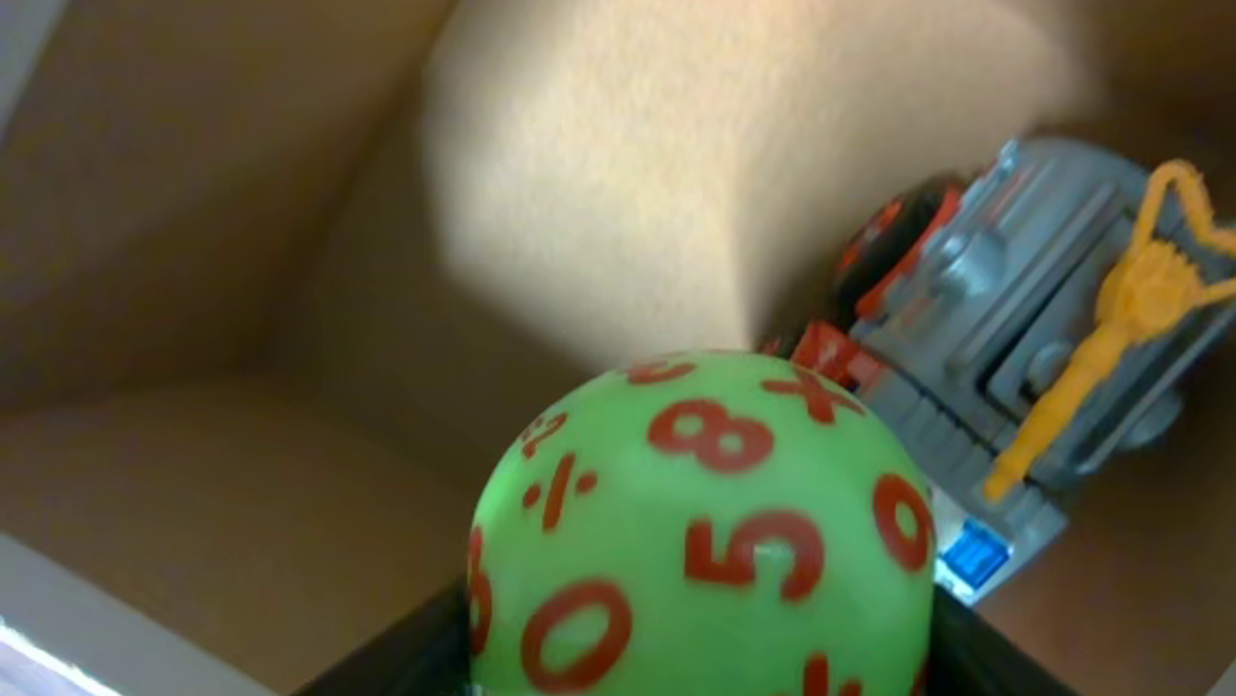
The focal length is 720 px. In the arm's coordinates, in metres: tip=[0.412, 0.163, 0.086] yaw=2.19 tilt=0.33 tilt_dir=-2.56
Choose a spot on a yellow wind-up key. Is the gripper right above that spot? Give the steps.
Yellow wind-up key: at (1153, 290)
Spot straight below the gripper: (694, 635)
Gap right in the picture ≈ 0.068 m
Gap up in the picture ≈ 0.047 m
Picture right, in the arm's axes = (cos(yaw), sin(yaw)) = (cos(2.19), sin(2.19)) = (-0.580, 0.814)
Picture up, in the arm's axes = (-sin(yaw), cos(yaw)) = (-0.814, -0.580)
Move = gap right * picture right + gap up * picture up = 0.068 * (-0.580, 0.814) + 0.047 * (-0.814, -0.580) = (-0.078, 0.028) m
Target = tip + move = (0.412, 0.163) + (-0.078, 0.028) = (0.334, 0.191) m
Distance to move = sqrt((-0.078)^2 + 0.028^2) = 0.083 m
Lined up (within 0.02 m)? 0.083 >= 0.02, so no
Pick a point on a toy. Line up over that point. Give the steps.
Toy: at (705, 534)
Spot straight below the gripper: (694, 635)
Gap right in the picture ≈ 0.001 m
Gap up in the picture ≈ 0.022 m
Picture right, in the arm's axes = (cos(yaw), sin(yaw)) = (cos(2.19), sin(2.19)) = (-0.580, 0.814)
Picture up, in the arm's axes = (-sin(yaw), cos(yaw)) = (-0.814, -0.580)
Move = gap right * picture right + gap up * picture up = 0.001 * (-0.580, 0.814) + 0.022 * (-0.814, -0.580) = (-0.018, -0.012) m
Target = tip + move = (0.412, 0.163) + (-0.018, -0.012) = (0.394, 0.151) m
Distance to move = sqrt((-0.018)^2 + (-0.012)^2) = 0.022 m
Lined up already (within 0.02 m)? 0.022 >= 0.02, so no
